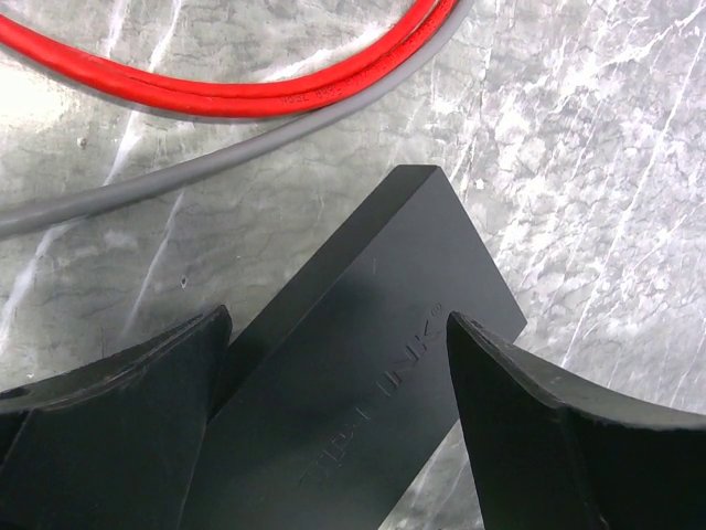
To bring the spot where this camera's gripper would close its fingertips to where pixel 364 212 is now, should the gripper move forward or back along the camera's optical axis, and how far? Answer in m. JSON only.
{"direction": "forward", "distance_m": 0.020}

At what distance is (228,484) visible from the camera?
141 mm

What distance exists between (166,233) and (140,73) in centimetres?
4.7

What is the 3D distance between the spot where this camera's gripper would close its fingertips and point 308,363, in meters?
0.018

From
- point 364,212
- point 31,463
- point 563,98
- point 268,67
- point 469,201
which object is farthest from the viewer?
point 563,98

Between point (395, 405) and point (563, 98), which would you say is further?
point (563, 98)

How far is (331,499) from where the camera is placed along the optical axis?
16.7 cm

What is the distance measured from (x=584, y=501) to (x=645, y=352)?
36.0cm

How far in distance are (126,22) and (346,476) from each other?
170 millimetres

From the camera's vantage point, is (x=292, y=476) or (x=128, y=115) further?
(x=292, y=476)

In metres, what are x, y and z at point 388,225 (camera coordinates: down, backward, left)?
(-0.015, -0.155, -0.013)

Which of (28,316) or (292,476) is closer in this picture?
(28,316)

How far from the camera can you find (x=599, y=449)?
5.6 centimetres

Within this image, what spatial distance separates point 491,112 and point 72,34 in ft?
0.551

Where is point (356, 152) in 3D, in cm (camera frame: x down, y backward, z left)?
(-4.5, -17.0, -0.2)

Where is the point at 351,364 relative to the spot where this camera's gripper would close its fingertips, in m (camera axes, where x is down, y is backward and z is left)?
(0.018, -0.009, -0.006)

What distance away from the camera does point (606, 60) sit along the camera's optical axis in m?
0.246

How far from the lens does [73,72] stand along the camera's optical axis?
0.366 ft

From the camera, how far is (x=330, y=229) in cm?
17.0

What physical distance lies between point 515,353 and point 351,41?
4.92 inches

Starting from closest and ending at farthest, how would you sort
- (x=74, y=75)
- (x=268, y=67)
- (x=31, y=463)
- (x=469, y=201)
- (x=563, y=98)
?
(x=31, y=463) < (x=74, y=75) < (x=268, y=67) < (x=469, y=201) < (x=563, y=98)

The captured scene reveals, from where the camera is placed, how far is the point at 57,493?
0.067 meters

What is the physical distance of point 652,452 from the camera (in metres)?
0.048

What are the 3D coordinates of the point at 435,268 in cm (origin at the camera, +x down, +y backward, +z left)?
(0.0, -17.2, -3.3)

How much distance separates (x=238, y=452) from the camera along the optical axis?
0.140 meters

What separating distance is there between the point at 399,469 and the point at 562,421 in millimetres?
135

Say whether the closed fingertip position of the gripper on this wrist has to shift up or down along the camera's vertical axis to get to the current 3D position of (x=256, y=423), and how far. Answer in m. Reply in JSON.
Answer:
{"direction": "down", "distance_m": 0.033}
